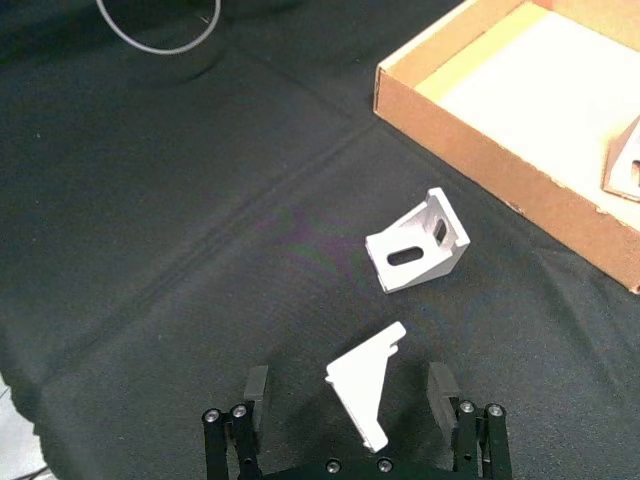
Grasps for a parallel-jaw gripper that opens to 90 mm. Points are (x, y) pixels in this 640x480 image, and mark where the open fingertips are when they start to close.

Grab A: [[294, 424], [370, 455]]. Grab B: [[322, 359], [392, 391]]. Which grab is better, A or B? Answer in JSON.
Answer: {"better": "B", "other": "finger_hits_object"}

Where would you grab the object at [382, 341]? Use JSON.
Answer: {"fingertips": [[306, 373], [399, 395]]}

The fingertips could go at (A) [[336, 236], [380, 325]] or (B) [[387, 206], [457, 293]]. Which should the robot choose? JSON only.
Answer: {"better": "B", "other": "misses"}

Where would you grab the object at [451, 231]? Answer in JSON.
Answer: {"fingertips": [[392, 207], [435, 295]]}

